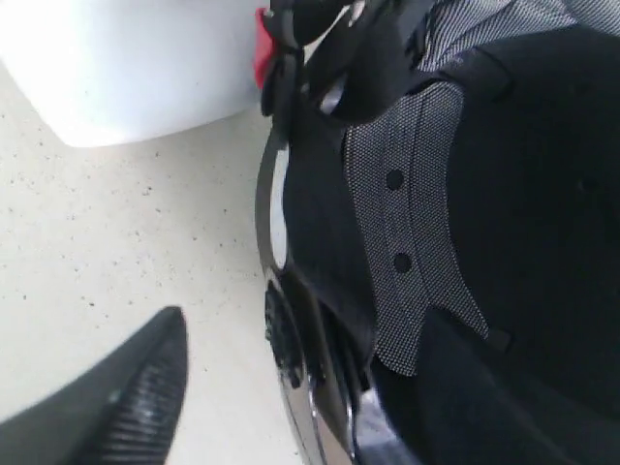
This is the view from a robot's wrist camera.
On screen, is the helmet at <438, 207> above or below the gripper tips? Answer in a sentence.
The helmet at <438, 207> appears above the gripper tips in the photo.

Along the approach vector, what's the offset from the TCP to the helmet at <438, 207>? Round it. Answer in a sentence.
The remaining forward travel before the fingers are even with the helmet at <438, 207> is 17 cm.

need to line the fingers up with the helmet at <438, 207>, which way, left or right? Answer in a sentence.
With the gripper as reference, the helmet at <438, 207> sits to the right.

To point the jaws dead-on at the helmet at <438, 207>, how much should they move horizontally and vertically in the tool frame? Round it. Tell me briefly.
Go 8 cm right and 3 cm down.

